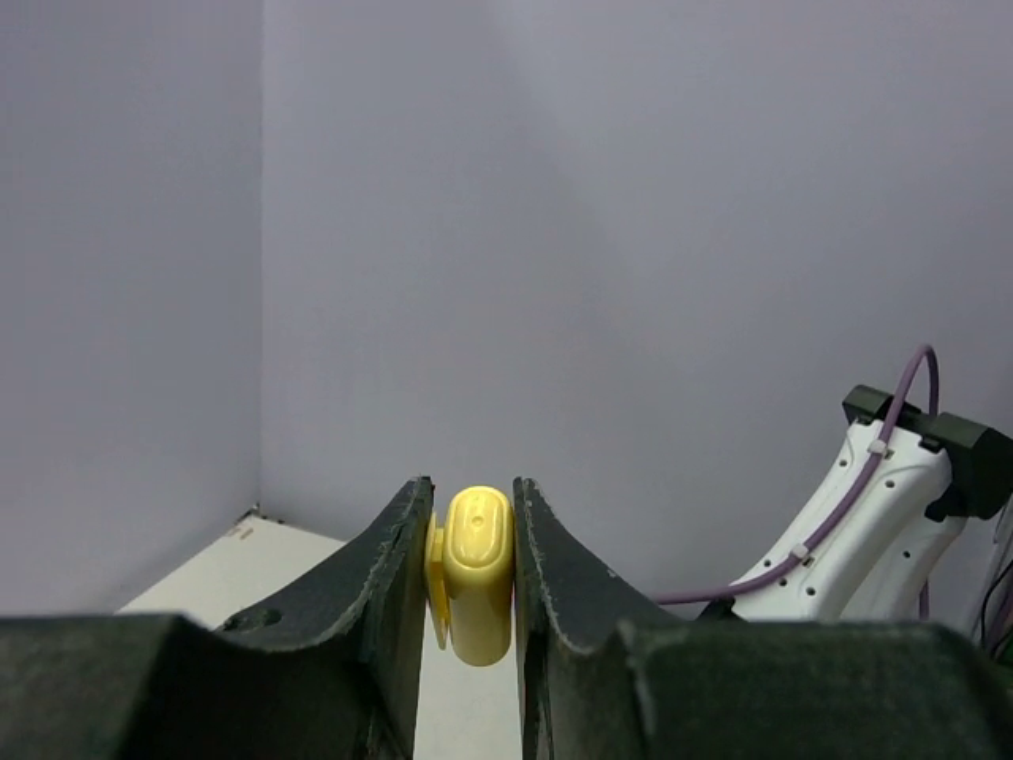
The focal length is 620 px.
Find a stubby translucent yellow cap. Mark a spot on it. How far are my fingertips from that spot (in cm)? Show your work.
Where the fingertips would meet: at (482, 487), depth ≈ 14.8 cm
Stubby translucent yellow cap: at (469, 553), depth ≈ 11.8 cm
Ahead = object depth - fingertip depth = 11.8 - 14.8 = -3.0 cm
Right of the fingertips ≈ -0.1 cm
Down from the fingertips ≈ 0.8 cm
Total distance = √(ahead² + right² + down²) = √((-3.0)² + (-0.1)² + 0.8²) = 3.1 cm
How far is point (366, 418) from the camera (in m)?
0.932
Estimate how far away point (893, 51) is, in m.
0.643
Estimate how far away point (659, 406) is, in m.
0.809
